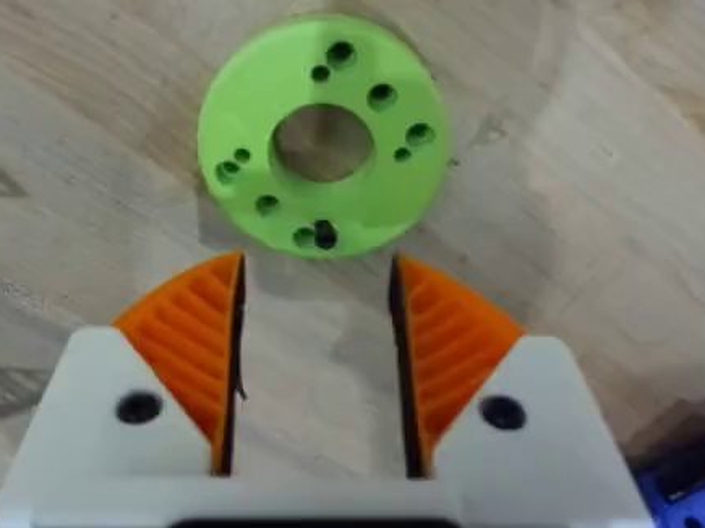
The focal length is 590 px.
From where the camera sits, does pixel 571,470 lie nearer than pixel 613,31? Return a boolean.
true
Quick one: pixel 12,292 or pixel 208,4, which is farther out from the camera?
pixel 12,292
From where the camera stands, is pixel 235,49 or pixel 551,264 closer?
pixel 235,49
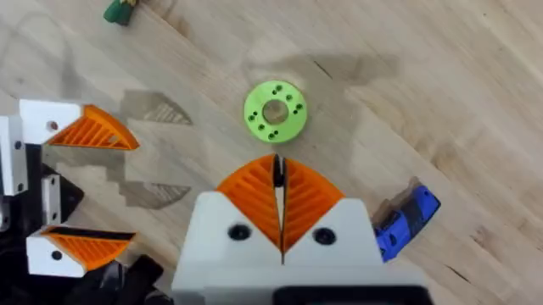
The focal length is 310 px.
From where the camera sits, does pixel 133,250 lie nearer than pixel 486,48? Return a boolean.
false
